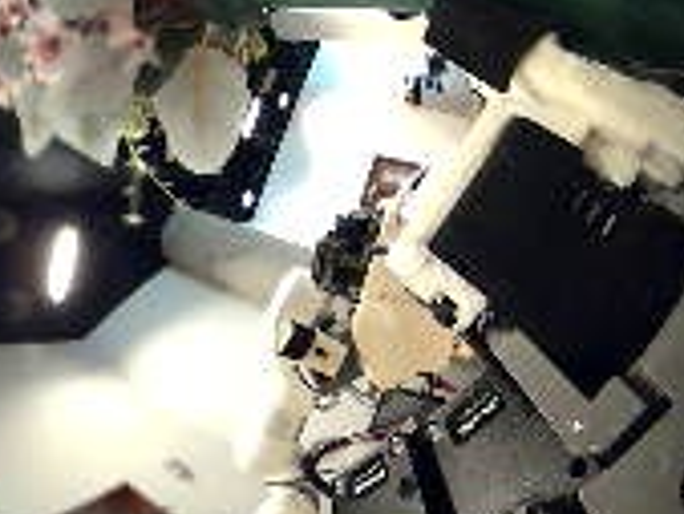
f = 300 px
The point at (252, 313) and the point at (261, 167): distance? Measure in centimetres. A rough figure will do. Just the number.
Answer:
269
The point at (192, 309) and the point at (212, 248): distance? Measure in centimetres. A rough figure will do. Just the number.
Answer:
65
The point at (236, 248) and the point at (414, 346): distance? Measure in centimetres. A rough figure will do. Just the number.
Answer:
286
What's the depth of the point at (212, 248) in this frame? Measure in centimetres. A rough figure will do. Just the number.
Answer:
290
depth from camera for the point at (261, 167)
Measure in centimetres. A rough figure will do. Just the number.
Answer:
467
